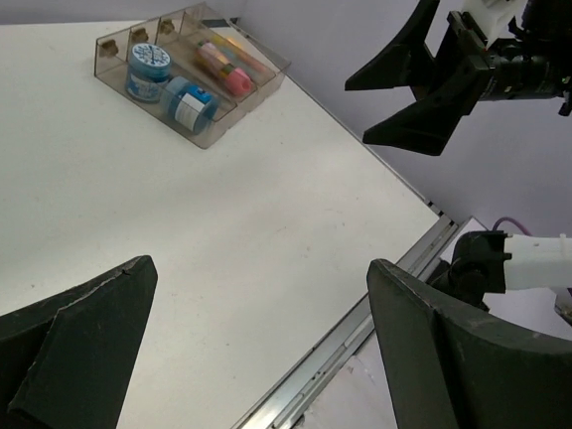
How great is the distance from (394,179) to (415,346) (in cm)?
74.9

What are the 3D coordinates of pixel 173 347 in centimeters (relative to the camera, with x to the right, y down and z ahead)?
(-12.4, 14.6, 42.1)

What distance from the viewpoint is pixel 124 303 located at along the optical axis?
0.395 feet

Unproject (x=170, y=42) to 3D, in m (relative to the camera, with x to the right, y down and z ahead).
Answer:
(-0.232, -0.345, 0.777)

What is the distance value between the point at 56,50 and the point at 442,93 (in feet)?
2.012

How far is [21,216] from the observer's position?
437mm

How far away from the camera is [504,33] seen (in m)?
0.353

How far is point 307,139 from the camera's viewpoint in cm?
77.5

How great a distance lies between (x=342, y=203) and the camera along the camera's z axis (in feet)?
2.290

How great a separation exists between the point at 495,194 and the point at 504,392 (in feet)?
2.723

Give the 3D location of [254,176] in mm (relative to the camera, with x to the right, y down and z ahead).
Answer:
(-52, -63, 646)

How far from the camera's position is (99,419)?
10.3 centimetres

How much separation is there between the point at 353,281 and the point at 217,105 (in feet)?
1.183

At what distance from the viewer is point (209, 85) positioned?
73.4 centimetres

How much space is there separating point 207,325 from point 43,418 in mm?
387

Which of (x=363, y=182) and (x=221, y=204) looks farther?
(x=363, y=182)

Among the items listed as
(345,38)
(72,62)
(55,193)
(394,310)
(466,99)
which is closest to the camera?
(394,310)

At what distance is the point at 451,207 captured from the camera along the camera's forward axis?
85.7 cm

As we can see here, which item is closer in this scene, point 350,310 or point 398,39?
point 398,39

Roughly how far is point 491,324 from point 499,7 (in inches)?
13.41

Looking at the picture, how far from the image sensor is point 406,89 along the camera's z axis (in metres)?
0.819

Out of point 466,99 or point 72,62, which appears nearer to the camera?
point 466,99

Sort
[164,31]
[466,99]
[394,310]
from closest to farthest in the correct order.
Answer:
[394,310], [466,99], [164,31]
